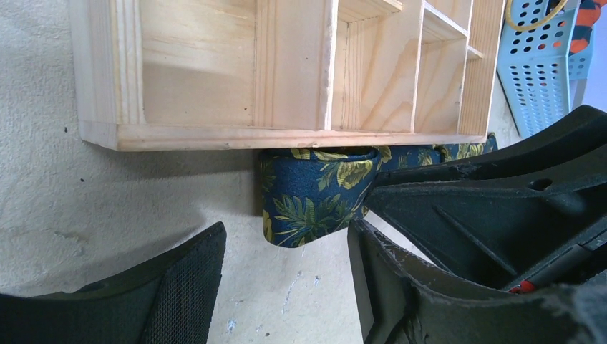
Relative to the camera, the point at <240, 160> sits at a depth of 164mm.
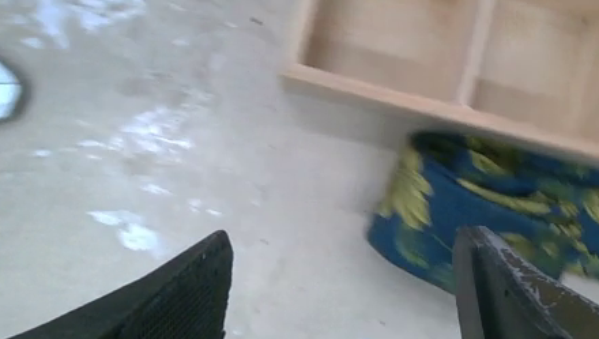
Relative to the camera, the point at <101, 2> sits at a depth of 295mm.
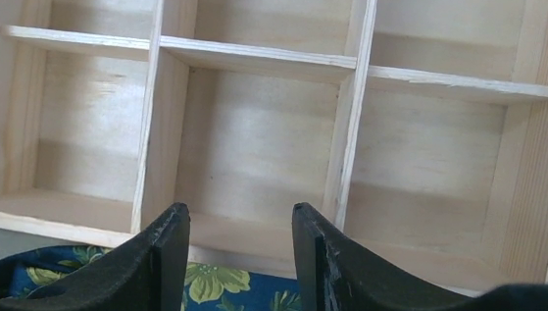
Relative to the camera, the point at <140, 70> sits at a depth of 206mm.
